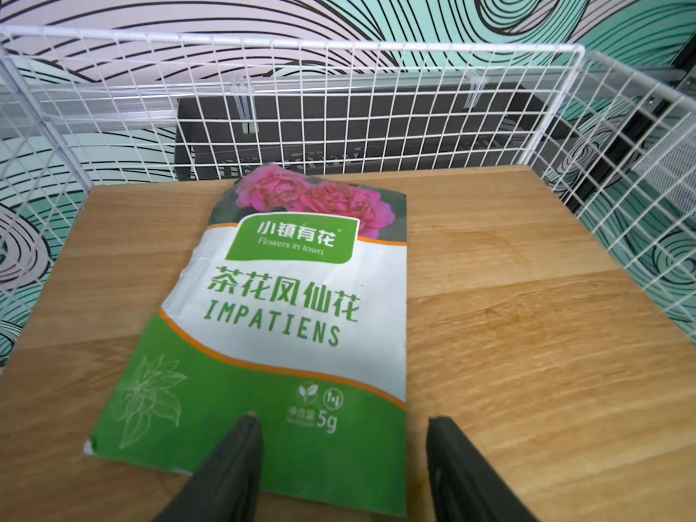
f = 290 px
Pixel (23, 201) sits 35.1 cm from the camera.
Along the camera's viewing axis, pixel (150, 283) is 13.3 cm out.
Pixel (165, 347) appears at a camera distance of 10.9 cm.
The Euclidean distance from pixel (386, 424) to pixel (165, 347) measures 8.6 cm.
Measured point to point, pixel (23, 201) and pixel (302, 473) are 47.9 cm apart.
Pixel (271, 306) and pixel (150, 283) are 6.0 cm apart.
